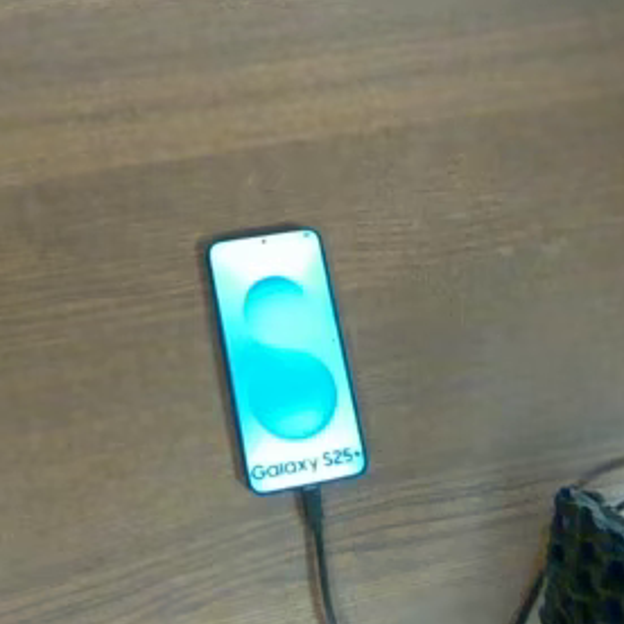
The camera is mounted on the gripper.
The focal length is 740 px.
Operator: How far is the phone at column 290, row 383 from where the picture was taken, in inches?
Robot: The camera is 18.0 inches from the phone at column 290, row 383.
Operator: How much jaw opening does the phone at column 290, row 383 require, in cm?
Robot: It's about 7.5 centimetres across.
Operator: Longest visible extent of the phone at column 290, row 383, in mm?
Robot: Looks like 157 millimetres.
